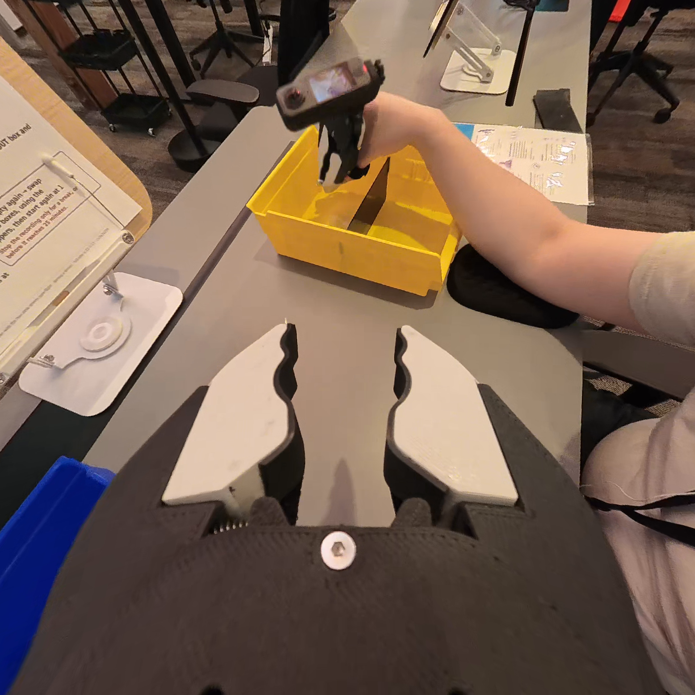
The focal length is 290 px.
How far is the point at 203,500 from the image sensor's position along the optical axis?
62 mm

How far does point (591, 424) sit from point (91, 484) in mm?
680

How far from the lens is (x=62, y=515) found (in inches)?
11.47

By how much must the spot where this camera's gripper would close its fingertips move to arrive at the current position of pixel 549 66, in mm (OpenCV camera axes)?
(531, -730, 622)

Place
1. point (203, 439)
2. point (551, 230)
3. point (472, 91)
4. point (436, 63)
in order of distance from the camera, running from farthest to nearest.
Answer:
point (436, 63)
point (472, 91)
point (551, 230)
point (203, 439)

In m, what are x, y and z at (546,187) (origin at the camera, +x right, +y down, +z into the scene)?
(0.363, -0.293, 0.533)

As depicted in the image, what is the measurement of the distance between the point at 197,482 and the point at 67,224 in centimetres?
39.9

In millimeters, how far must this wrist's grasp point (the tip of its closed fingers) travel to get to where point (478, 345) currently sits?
323

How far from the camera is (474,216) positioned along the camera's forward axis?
15.49 inches

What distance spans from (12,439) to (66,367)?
0.108 meters

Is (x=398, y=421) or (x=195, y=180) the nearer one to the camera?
(x=398, y=421)

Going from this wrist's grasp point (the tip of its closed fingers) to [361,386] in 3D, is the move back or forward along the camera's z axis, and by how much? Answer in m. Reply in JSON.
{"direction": "forward", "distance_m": 0.250}

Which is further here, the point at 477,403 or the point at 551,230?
the point at 551,230

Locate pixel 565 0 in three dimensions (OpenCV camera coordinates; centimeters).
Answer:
(68.7, -109.6, 92.0)

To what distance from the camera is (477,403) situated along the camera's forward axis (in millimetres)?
85

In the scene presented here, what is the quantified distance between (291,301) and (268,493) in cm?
41.5

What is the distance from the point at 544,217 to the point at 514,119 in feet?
1.649

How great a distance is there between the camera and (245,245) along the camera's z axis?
523 mm

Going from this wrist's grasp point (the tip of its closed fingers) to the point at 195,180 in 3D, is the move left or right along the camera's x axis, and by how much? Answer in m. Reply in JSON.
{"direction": "left", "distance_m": 0.321}

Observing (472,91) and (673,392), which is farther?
(472,91)

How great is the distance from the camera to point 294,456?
2.87 inches

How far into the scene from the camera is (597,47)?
198.6cm

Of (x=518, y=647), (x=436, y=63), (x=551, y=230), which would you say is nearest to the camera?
(x=518, y=647)

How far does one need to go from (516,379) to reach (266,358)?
1.240 ft

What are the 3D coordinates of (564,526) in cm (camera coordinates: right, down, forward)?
(4.2, 3.5, 5.7)

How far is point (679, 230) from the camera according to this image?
1.323 metres

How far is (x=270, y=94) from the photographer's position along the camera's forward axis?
121.7 cm
